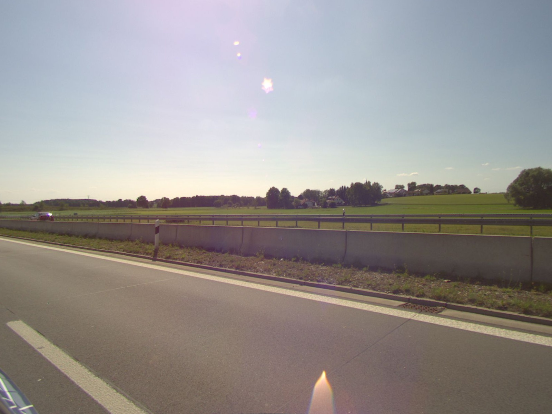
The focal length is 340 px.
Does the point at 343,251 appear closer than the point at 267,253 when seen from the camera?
Yes

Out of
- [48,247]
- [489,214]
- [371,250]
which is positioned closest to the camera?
[371,250]

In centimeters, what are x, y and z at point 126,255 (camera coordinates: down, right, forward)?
(166, -528, 1208)

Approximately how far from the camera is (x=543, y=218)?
15256 mm

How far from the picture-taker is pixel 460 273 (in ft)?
20.9

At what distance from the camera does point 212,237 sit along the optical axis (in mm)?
11282

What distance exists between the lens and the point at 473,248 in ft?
20.9

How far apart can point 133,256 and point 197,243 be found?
2.29 metres

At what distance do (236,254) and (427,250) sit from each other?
528cm

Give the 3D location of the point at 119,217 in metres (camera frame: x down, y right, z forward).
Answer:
(1.26, -20.23, 44.35)

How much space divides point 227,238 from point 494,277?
7158 millimetres

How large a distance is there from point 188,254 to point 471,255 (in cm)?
785

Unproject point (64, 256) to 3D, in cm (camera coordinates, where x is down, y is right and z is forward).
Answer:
(168, -736, 1189)

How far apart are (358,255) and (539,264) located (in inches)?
128

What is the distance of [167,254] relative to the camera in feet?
35.8

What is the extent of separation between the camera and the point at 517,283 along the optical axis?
5769mm

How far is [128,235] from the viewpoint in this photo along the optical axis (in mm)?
14962

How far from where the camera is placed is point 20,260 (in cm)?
1093

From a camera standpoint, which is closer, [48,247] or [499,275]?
[499,275]

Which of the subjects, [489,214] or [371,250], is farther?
[489,214]

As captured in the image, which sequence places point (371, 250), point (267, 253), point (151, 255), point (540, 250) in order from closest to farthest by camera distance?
point (540, 250), point (371, 250), point (267, 253), point (151, 255)

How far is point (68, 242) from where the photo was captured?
16716mm

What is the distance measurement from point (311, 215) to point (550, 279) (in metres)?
19.0
